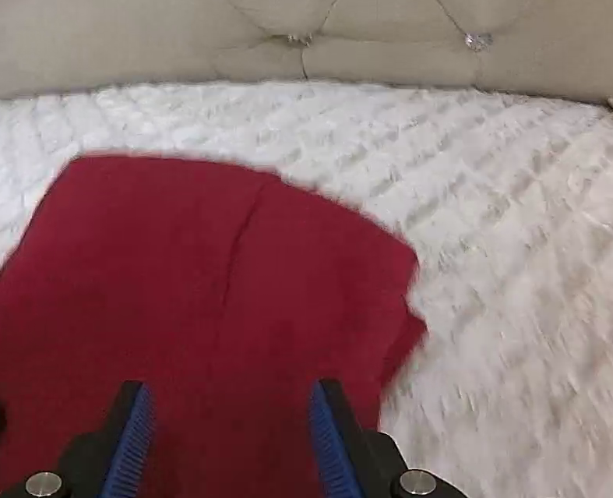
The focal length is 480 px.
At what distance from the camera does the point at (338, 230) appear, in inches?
Around 7.3 in.
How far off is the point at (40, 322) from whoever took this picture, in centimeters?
Around 17.1 cm.
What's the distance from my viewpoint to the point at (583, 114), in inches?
Around 13.4 in.
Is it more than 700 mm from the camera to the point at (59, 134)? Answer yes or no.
No.
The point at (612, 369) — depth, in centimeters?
Around 19.0 cm.
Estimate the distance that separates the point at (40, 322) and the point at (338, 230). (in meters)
Around 0.126 m.
